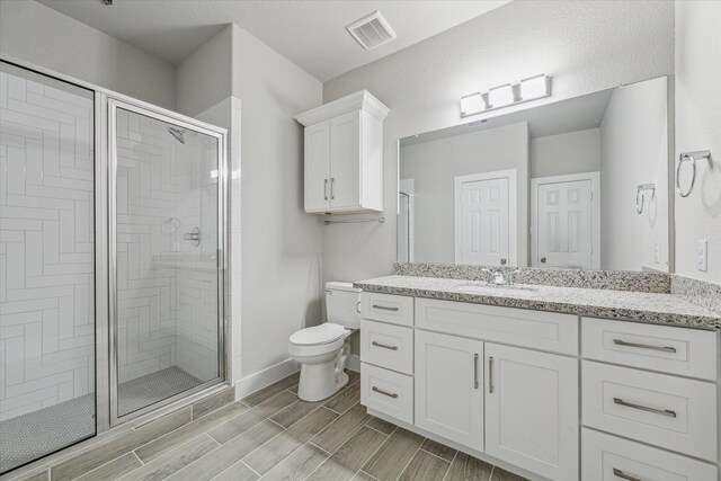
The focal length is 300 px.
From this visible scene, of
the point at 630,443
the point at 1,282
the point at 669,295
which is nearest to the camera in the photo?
the point at 630,443

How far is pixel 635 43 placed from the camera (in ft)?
5.08

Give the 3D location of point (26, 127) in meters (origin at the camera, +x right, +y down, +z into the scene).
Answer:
(-2.12, -0.71, 1.88)

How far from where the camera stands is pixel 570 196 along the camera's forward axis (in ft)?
5.65

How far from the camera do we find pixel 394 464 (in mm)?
1493

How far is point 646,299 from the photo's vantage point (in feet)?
4.33

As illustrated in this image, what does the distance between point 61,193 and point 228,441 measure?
1931 mm

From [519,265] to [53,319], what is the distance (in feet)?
9.95

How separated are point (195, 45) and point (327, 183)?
1544 mm

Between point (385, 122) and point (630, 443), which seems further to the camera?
point (385, 122)

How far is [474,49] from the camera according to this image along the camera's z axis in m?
2.04

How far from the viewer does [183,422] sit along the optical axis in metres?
1.79

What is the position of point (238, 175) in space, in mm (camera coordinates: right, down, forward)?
(-899, -480, 2180)

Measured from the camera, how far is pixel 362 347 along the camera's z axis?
1845 mm

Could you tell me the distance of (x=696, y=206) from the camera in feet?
4.08

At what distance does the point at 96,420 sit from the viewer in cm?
155

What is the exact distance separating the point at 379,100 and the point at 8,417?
10.5 ft

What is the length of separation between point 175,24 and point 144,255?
167 cm

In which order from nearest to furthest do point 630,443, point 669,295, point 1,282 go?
1. point 630,443
2. point 669,295
3. point 1,282

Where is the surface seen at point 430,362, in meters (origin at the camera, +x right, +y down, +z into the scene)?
(0.37, 0.65, 1.58)

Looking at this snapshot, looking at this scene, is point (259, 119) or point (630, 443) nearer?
point (630, 443)

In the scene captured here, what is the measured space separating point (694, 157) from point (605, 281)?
0.71 metres
